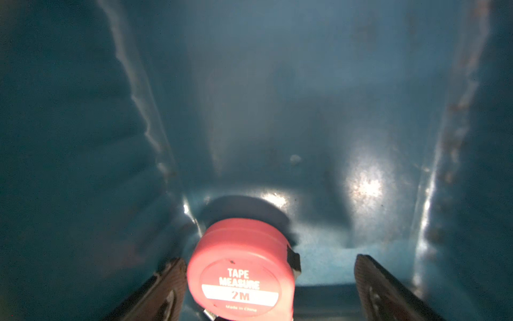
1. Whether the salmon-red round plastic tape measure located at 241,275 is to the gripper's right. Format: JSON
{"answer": false}
